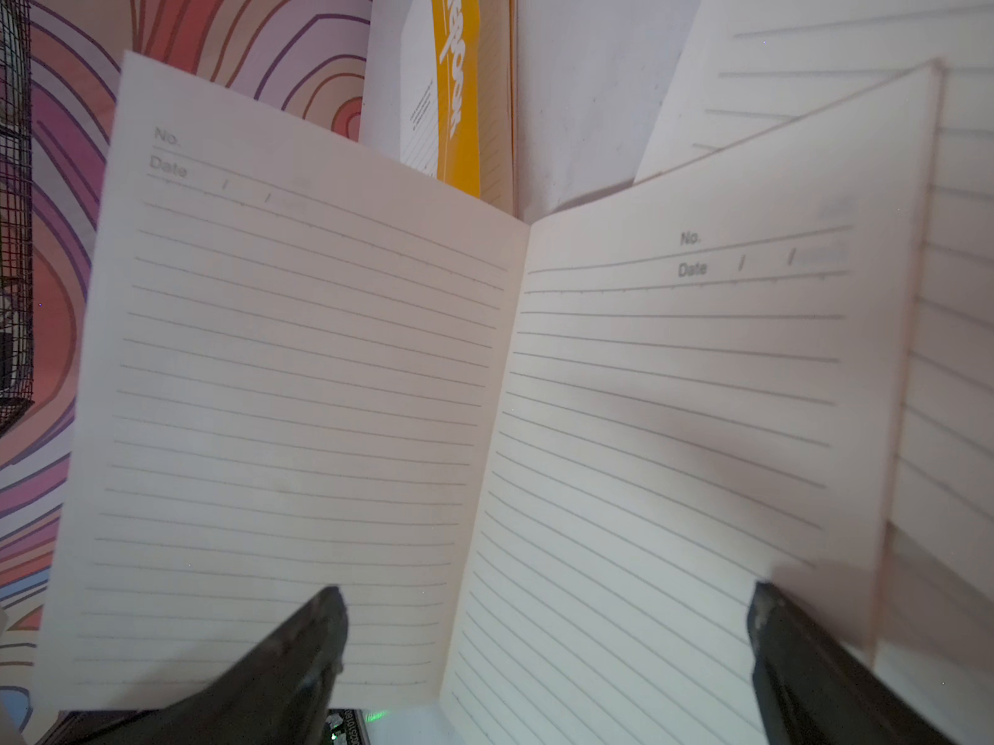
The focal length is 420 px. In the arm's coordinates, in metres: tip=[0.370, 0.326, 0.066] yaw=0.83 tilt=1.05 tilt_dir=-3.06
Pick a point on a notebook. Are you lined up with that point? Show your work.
Notebook: at (568, 423)
Spot straight below the gripper: (678, 574)
Error right in the image ≈ -0.046 m
Error up in the image ≈ 0.042 m
Image right, in the arm's axes = (cos(yaw), sin(yaw)) = (cos(0.83), sin(0.83)) = (0.675, 0.738)
Image up, in the arm's axes = (-sin(yaw), cos(yaw)) = (-0.738, 0.675)
Move = error right × image right + error up × image up = -0.046 × (0.675, 0.738) + 0.042 × (-0.738, 0.675) = (-0.062, -0.006) m
Target = tip + move = (0.370, 0.326) + (-0.062, -0.006) = (0.308, 0.320) m
Distance to move = √((-0.062)² + (-0.006)²) = 0.062 m
Lined up (within 0.02 m)? 0.062 ≥ 0.02, so no
